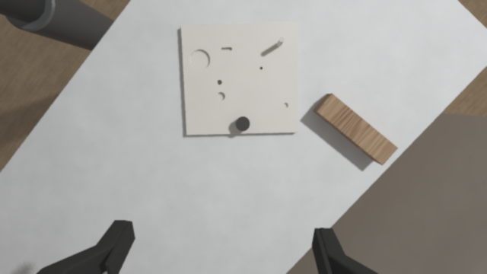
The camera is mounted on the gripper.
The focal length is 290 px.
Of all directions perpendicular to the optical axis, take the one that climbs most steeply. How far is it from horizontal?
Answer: about 8 deg
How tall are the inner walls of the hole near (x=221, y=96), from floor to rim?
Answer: about 0.6 cm
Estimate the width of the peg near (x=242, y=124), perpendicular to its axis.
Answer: about 2.4 cm
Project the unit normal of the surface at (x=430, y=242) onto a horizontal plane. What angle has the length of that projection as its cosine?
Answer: about 0 deg
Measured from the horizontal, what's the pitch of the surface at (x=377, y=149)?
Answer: about 0 deg
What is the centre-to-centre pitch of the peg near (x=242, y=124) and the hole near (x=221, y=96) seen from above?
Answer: about 5.9 cm
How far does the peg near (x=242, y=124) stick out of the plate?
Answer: about 1.8 cm
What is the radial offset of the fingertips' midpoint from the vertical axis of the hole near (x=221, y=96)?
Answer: about 8.5 cm
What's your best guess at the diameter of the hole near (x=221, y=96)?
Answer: about 1.4 cm
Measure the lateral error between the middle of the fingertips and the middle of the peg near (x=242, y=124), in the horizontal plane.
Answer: about 3.3 cm
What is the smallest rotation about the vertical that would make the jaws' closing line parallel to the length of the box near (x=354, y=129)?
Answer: about 36 deg
